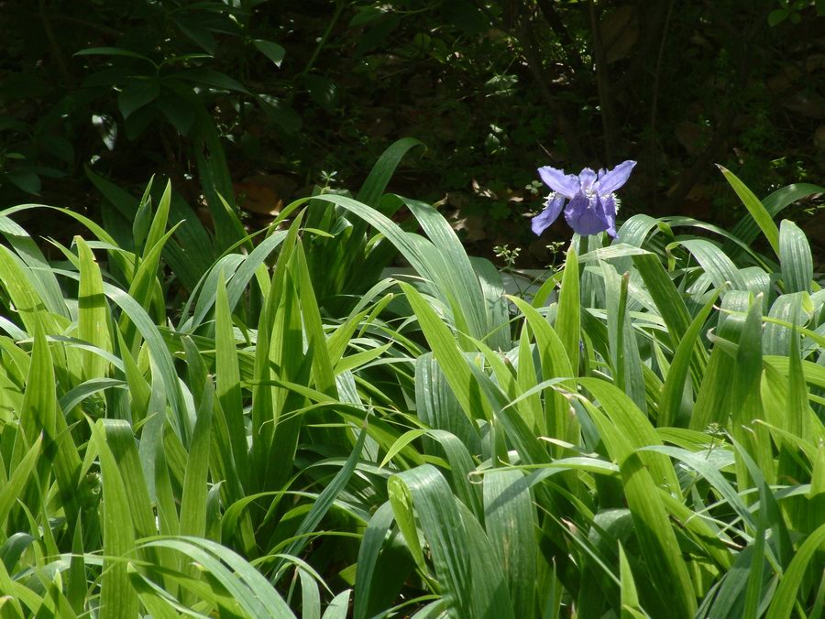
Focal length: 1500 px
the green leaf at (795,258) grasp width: 0.1 feet.
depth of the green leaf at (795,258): 4.8 feet.
